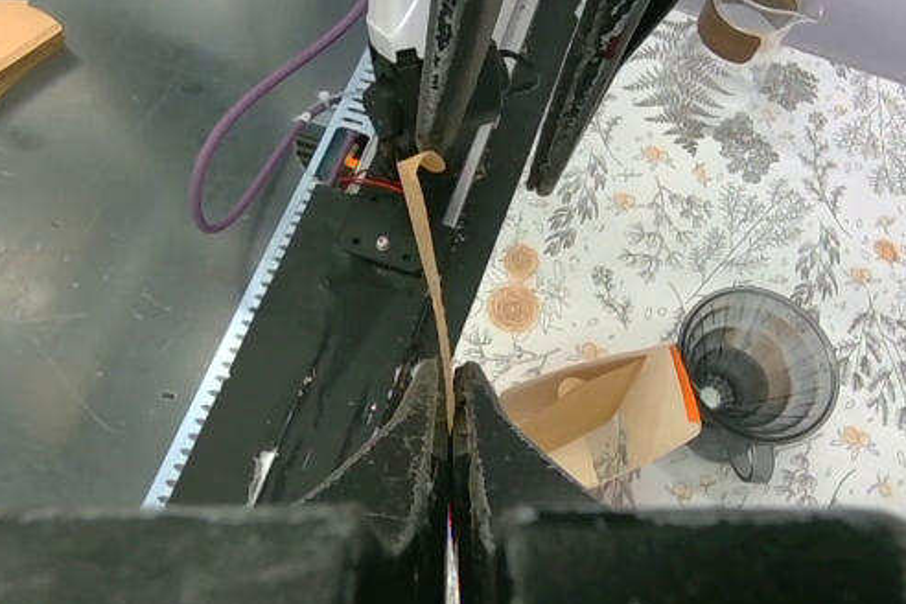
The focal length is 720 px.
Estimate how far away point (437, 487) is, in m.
0.087
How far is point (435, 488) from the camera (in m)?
0.087
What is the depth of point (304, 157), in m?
0.584
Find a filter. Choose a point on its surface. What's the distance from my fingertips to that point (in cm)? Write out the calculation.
Where the fingertips would meet: at (450, 379), depth ≈ 14.9 cm
Filter: at (761, 363), depth ≈ 50.5 cm
Ahead = object depth − fingertip depth = 50.5 − 14.9 = 35.6 cm
Right of the fingertips ≈ 21.3 cm
Down from the fingertips ≈ 3.2 cm
Straight-line distance = √(ahead² + right² + down²) = √(35.6² + 21.3² + 3.2²) = 41.6 cm
